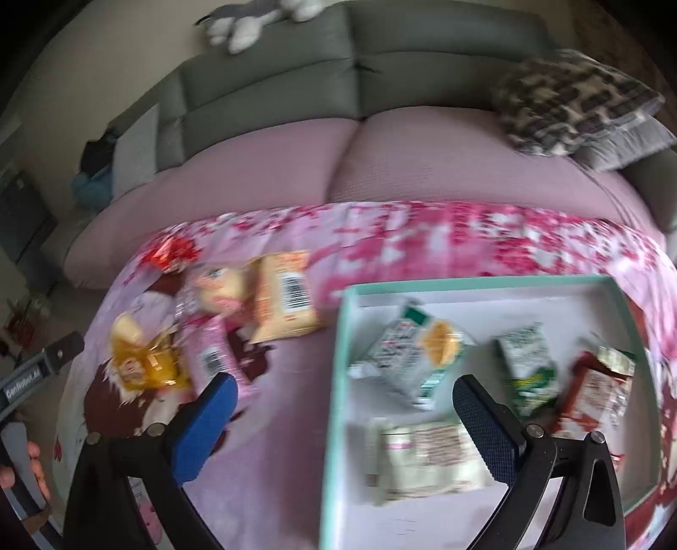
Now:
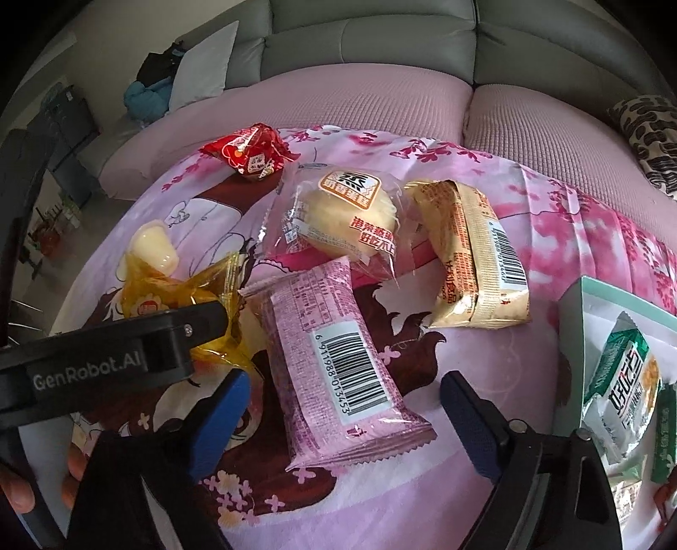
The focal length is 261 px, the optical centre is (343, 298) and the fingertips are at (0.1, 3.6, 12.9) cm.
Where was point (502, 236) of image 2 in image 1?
[294, 280]
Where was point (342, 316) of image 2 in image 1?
[210, 345]
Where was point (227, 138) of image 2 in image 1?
[154, 248]
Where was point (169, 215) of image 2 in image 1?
[131, 305]
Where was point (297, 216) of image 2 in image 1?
[193, 299]
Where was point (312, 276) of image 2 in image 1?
[200, 329]
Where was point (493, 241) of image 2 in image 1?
[282, 287]
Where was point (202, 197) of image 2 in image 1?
[149, 290]
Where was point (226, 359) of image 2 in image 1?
[174, 382]
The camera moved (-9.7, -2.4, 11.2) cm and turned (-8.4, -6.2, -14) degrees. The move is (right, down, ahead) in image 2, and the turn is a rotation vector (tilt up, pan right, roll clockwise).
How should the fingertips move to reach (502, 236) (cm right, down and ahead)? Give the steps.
In image 1: (294, 280)
Lens distortion: too large to triangulate
Depth: about 11.8 cm
Right of the camera: about 8.6 cm
Down from the camera: about -3.3 cm
From the fingertips = (right, down, depth) - fingertips = (8.6, -3.3, 11.8) - (0.1, 3.6, 12.9) = (8.5, -6.9, -1.1) cm
Would closing now pinch that exact spot? no
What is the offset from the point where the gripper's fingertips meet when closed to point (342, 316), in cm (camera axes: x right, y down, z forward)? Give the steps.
In image 1: (210, 345)
Lens distortion: too large to triangulate
Depth: about 11.0 cm
Right of the camera = (x - centre x) * depth / focal length = (342 - 343) * 11.0 / 261 = 0.0 cm
Down from the camera = (y - centre y) * depth / focal length = (316 - 298) * 11.0 / 261 = 0.8 cm
From the fingertips = (right, down, depth) - fingertips = (0.0, 0.8, 11.0) - (0.1, 3.6, 12.9) = (-0.1, -2.8, -1.9) cm
Would closing now pinch that exact spot? no
